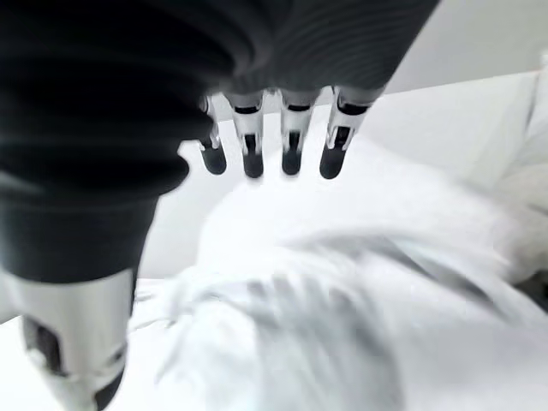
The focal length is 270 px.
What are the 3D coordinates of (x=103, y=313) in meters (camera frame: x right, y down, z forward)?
(-0.037, 0.022, 0.063)

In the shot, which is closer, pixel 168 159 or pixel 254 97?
pixel 168 159

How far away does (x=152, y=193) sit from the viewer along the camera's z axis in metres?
0.06

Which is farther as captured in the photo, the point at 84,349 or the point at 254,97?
the point at 254,97

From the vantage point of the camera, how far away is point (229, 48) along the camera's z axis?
2.15 inches

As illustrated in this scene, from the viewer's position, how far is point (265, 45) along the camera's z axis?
60mm

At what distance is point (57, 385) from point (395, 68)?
0.12 meters

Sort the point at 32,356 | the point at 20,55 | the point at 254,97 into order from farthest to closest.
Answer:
the point at 254,97
the point at 32,356
the point at 20,55

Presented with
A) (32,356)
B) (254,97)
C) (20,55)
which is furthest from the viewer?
(254,97)

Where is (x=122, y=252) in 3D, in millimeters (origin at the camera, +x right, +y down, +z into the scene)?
(-31, 8, 61)

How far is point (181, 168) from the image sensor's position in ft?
0.20

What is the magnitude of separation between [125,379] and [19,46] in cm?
35.8

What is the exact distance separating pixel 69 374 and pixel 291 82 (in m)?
0.09

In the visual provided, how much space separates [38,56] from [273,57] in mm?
47

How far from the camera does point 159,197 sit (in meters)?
0.06

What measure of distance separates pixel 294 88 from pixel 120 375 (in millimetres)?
95

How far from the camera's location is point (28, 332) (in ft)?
0.19

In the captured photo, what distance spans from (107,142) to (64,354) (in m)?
0.05

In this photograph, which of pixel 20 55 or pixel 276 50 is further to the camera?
pixel 276 50

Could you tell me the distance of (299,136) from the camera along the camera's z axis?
151 millimetres

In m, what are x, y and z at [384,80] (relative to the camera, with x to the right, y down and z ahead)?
(0.037, -0.041, 0.081)

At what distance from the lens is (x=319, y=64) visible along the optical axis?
71mm

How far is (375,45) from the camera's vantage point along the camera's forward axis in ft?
0.22
